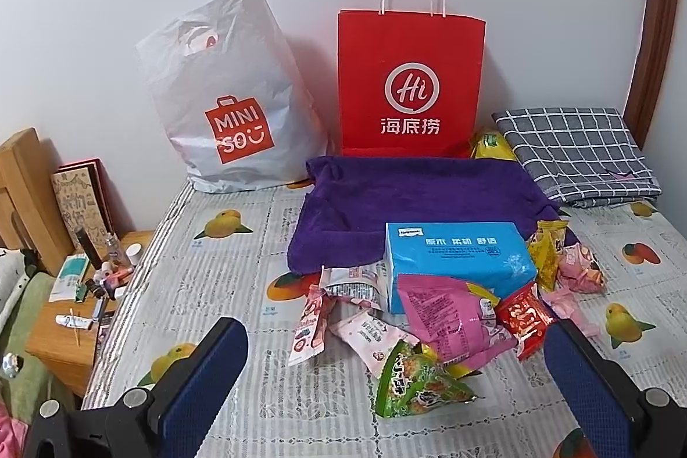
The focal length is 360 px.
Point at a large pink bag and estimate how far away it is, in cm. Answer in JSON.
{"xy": [446, 322], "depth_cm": 30.9}
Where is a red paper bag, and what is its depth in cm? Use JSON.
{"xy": [411, 83], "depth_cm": 52.3}
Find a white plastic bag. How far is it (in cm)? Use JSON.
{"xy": [228, 107], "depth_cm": 46.1}
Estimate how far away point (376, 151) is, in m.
0.588
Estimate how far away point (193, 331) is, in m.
0.324
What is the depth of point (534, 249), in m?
0.386
